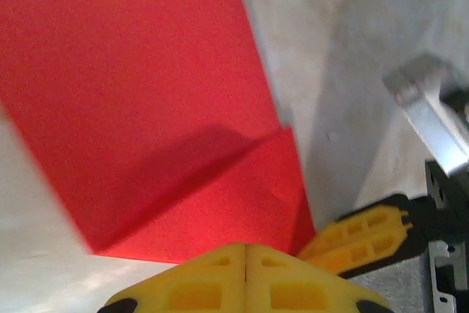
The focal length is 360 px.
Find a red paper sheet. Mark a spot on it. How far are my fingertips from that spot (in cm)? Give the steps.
Where the fingertips would meet: pixel (246, 262), depth ≈ 9.4 cm
Red paper sheet: pixel (105, 28), depth ≈ 11.8 cm
Ahead = object depth − fingertip depth = 11.8 − 9.4 = 2.4 cm
Right of the fingertips ≈ -4.7 cm
Down from the fingertips ≈ -6.9 cm
Total distance = √(ahead² + right² + down²) = √(2.4² + (-4.7)² + (-6.9)²) = 8.7 cm
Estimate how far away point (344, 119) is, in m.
0.206
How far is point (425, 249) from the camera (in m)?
0.137
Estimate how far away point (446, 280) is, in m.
0.143
